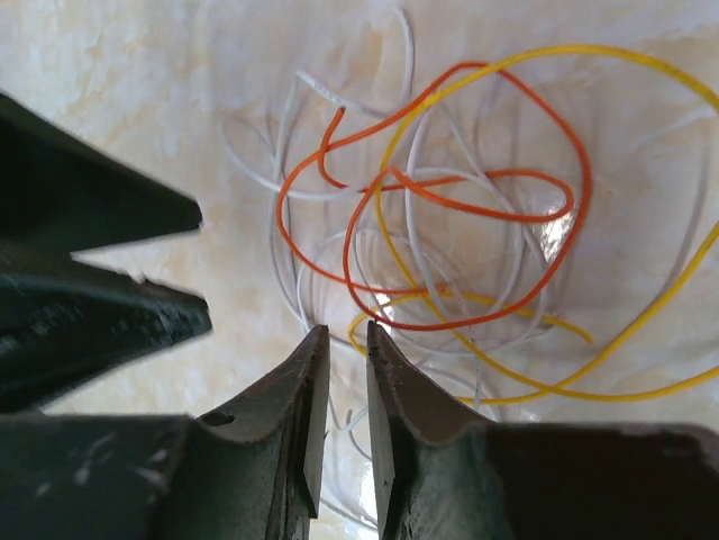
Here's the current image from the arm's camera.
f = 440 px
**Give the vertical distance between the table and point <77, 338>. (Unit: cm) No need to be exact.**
10

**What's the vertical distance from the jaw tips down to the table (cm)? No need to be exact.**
3

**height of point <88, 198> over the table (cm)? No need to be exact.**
7

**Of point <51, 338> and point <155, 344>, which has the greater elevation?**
point <51, 338>

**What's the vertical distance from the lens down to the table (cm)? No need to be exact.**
15

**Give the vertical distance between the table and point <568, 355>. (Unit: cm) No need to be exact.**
0

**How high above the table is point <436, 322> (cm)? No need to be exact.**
0

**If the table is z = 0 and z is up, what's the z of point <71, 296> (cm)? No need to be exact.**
10

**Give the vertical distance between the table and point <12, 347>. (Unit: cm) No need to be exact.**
11

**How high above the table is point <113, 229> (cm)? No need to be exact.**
6

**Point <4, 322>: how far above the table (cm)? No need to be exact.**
11

